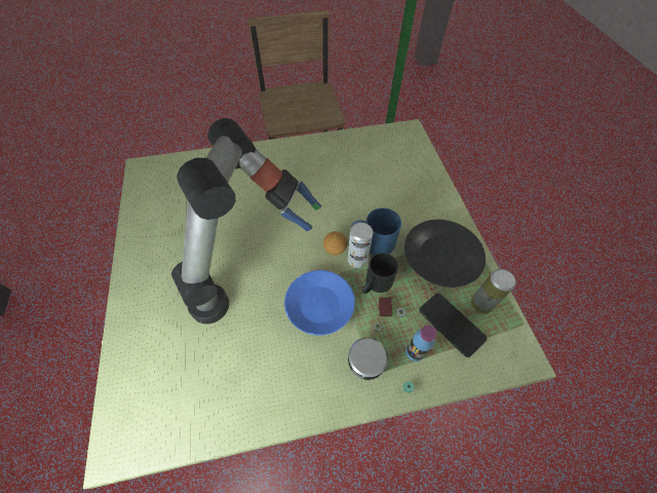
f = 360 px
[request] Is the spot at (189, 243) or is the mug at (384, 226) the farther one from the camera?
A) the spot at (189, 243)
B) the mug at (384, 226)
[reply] B
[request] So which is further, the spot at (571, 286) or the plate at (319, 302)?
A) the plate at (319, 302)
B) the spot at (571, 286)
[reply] B
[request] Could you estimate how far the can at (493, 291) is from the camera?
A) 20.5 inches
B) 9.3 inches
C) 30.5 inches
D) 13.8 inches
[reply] C
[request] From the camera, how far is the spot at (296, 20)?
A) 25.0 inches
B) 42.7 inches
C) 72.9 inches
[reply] C
